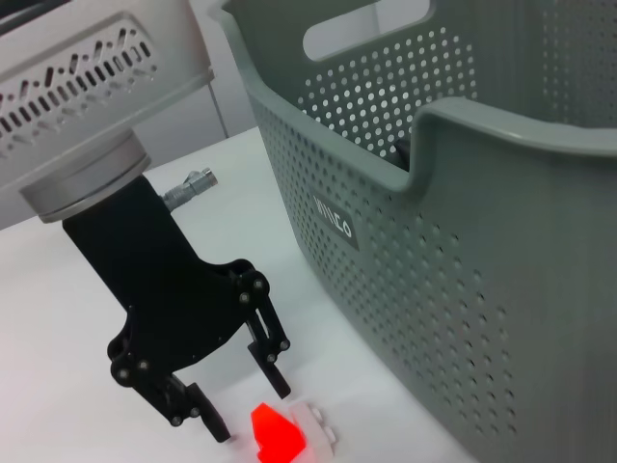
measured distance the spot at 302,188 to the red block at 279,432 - 14 centimeters.
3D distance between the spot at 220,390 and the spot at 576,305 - 26 centimeters.
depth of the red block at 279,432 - 31 centimeters.
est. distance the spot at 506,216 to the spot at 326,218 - 16 centimeters.
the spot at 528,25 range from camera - 46 centimeters.
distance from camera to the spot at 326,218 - 32 centimeters.
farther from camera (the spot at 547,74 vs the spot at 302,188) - The spot at 547,74.
